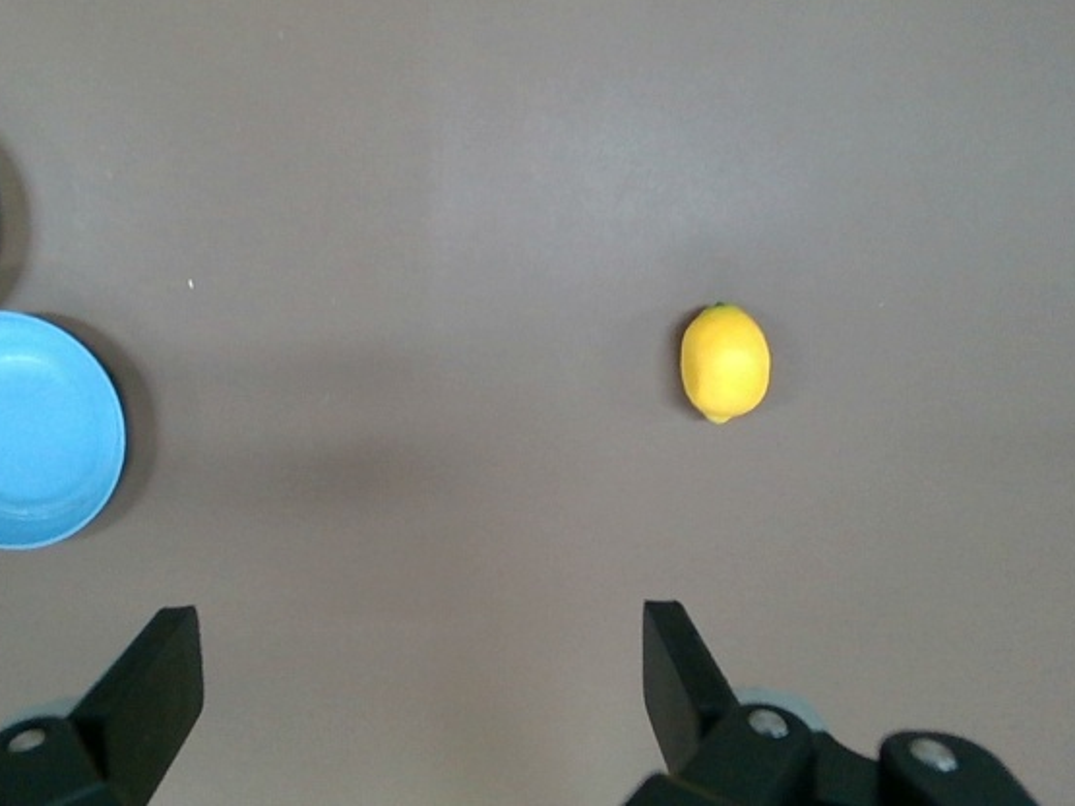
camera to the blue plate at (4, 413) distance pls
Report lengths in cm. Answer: Looking through the camera, the blue plate at (4, 413) is about 61.6 cm away.
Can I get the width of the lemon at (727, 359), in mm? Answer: The width of the lemon at (727, 359) is 67 mm.
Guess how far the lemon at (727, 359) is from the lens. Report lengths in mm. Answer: The lemon at (727, 359) sits 554 mm from the camera.
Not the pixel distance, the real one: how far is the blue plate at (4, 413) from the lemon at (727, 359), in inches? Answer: Measured in 3D, the distance from the blue plate at (4, 413) to the lemon at (727, 359) is 22.9 in.
